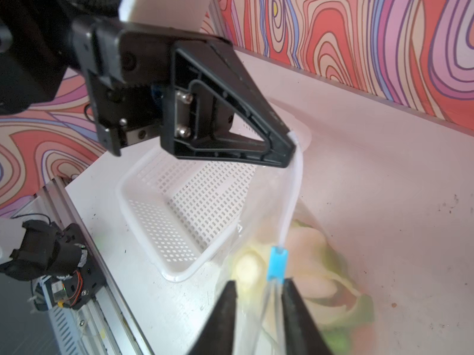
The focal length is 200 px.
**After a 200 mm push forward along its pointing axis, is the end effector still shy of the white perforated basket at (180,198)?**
Yes

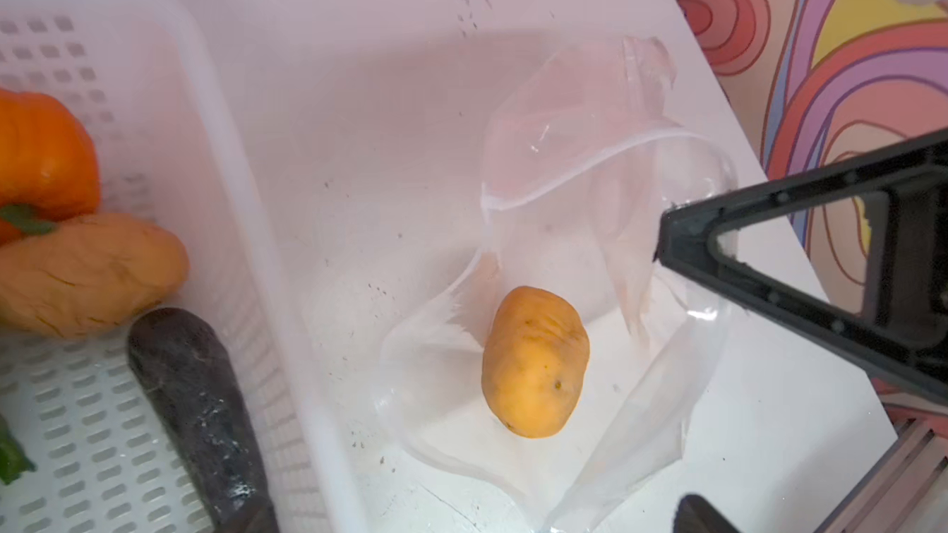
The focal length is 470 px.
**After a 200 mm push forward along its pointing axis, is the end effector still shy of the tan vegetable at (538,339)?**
No

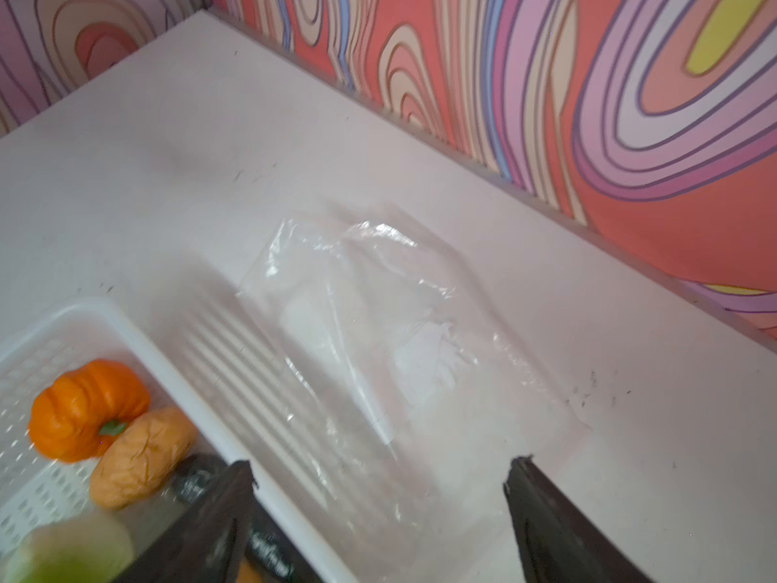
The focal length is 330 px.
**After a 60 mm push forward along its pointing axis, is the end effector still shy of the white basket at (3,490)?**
Yes

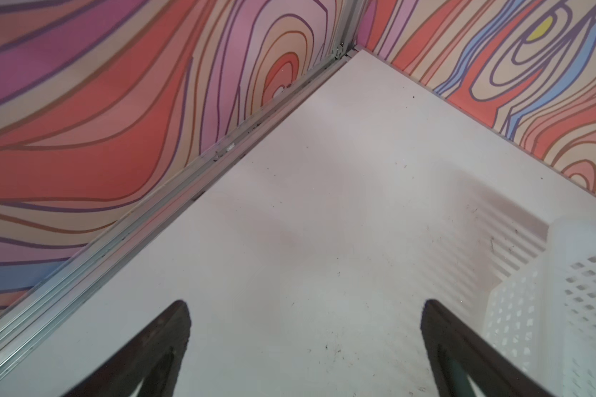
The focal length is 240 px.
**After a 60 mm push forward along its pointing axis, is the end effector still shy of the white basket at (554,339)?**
No

